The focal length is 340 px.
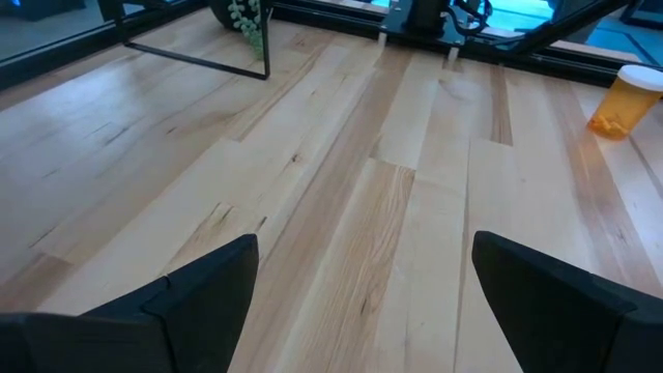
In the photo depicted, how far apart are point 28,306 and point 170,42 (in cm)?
37.1

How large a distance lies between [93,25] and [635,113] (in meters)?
0.63

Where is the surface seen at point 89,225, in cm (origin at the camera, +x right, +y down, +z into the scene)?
(-16.3, 2.4, 22.0)

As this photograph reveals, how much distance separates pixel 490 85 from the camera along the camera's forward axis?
0.43 meters

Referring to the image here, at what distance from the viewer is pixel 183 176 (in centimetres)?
26.2

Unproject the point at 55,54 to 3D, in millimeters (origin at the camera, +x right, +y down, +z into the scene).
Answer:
(-308, -149, 366)

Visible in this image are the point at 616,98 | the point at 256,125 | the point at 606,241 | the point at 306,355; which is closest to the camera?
the point at 306,355

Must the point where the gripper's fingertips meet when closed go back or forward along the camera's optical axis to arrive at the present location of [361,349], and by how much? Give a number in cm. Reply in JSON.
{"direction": "forward", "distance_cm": 6.9}

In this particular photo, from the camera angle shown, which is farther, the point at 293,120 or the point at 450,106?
the point at 450,106

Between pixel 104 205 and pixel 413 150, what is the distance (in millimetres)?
255

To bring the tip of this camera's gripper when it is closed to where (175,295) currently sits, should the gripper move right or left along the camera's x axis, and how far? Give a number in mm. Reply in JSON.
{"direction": "left", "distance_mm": 41}

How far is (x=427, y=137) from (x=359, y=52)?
0.691 feet

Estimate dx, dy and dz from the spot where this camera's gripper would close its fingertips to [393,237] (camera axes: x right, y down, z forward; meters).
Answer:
(0.031, 0.015, 0.127)

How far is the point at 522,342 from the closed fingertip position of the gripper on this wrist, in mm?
49

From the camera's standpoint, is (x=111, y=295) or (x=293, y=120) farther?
(x=293, y=120)

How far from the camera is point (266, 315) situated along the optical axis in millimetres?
188

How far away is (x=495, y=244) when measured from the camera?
94 mm

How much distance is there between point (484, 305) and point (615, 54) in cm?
55.8

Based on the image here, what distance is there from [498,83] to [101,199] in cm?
46.0

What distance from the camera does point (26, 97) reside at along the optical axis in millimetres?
319

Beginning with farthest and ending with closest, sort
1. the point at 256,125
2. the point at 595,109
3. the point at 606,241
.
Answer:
the point at 595,109 → the point at 256,125 → the point at 606,241

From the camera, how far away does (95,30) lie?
409mm

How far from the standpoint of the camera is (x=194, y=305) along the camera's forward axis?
0.07m

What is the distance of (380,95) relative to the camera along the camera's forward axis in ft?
1.27

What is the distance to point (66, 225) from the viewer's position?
219 millimetres

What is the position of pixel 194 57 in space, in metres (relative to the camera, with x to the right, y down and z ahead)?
(-0.176, -0.165, 0.417)

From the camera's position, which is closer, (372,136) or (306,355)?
(306,355)
